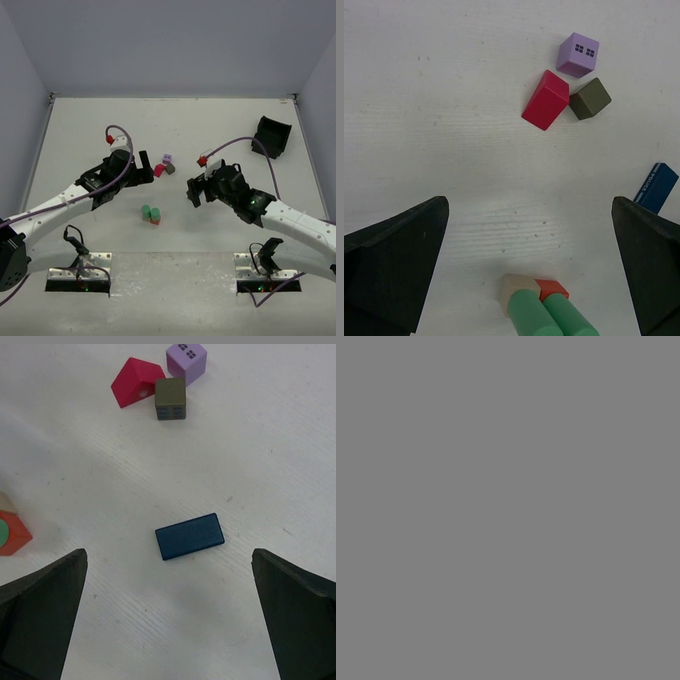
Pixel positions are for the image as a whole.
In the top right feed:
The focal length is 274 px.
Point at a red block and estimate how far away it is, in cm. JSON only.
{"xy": [552, 287], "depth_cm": 26.9}
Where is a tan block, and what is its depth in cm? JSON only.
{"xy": [516, 288], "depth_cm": 24.7}
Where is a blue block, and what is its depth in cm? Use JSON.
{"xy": [657, 186], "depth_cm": 31.7}
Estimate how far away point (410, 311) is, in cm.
10.9
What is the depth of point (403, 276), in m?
0.104
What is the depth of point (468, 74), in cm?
25.4
